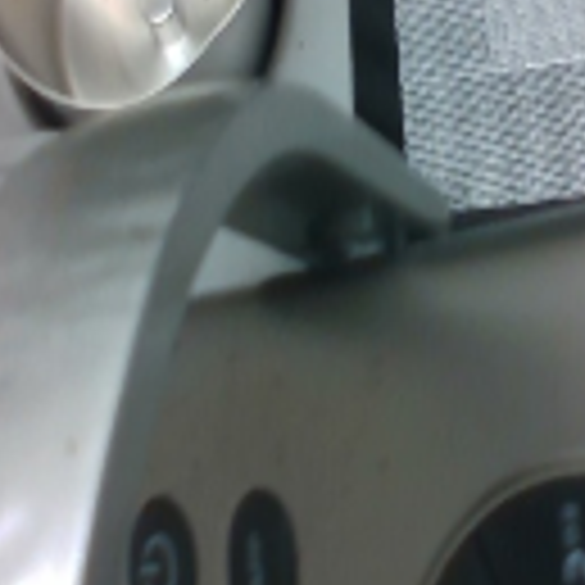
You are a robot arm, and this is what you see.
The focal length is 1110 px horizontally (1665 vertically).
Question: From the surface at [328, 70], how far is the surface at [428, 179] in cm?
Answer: 13.9

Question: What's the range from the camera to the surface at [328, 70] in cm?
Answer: 36.9

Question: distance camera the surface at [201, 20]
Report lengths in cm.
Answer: 40.5

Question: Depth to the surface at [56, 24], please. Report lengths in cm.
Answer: 41.4

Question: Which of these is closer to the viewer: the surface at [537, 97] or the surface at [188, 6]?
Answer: surface at [188, 6]

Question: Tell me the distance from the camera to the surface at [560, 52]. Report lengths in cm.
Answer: 50.0

